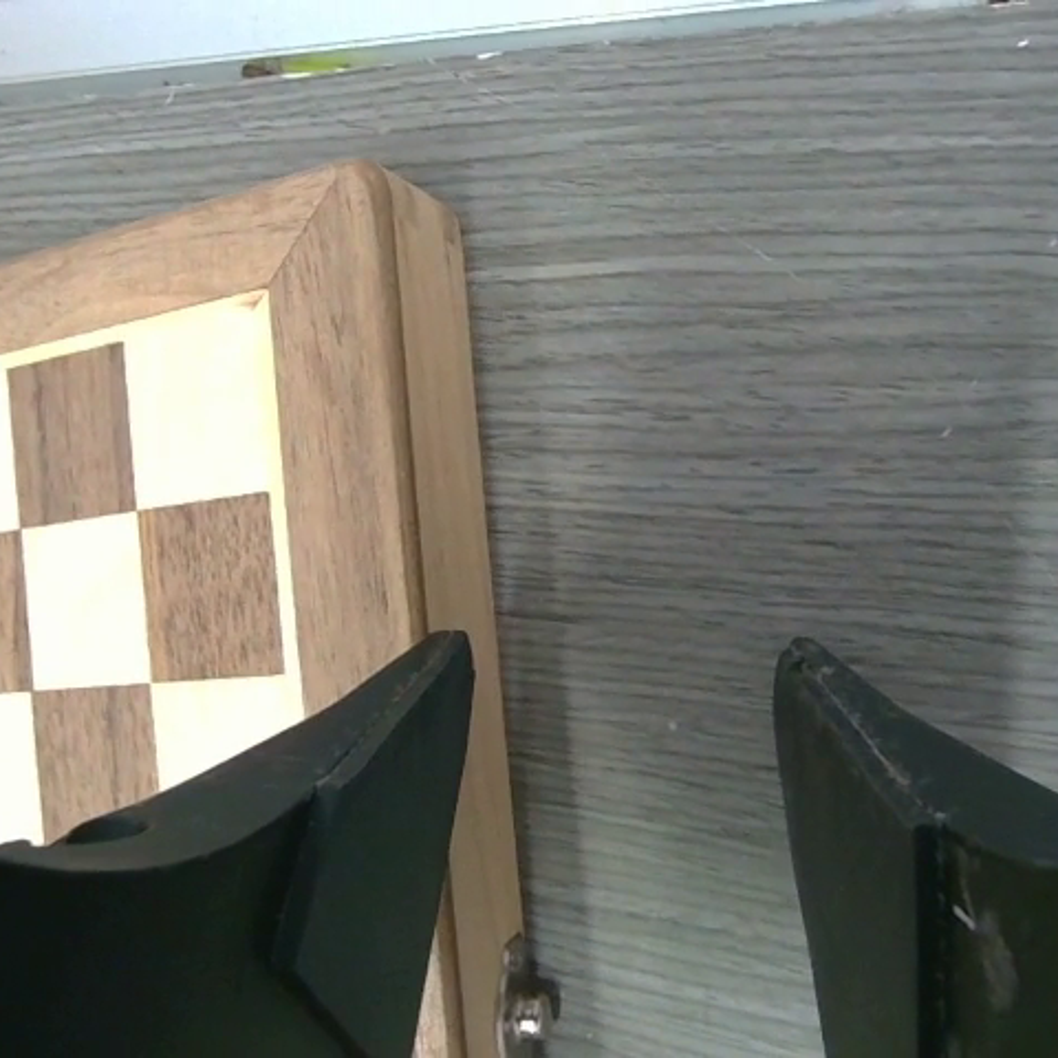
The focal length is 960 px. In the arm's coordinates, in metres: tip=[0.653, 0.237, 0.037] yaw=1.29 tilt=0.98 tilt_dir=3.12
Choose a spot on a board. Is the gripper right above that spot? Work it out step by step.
Board: at (148, 424)
Going straight down, the gripper lands at: (635, 653)
Error right in the image ≈ -0.078 m
Error up in the image ≈ 0.039 m
Image right, in the arm's axes = (cos(yaw), sin(yaw)) = (cos(1.29), sin(1.29)) = (0.277, 0.961)
Image up, in the arm's axes = (-sin(yaw), cos(yaw)) = (-0.961, 0.277)
Move = error right × image right + error up × image up = -0.078 × (0.277, 0.961) + 0.039 × (-0.961, 0.277) = (-0.059, -0.064) m
New position = tip + move = (0.653, 0.237) + (-0.059, -0.064) = (0.594, 0.173) m
Length of the move = √((-0.059)² + (-0.064)²) = 0.087 m
Lined up (within 0.02 m)? 0.087 ≥ 0.02, so no
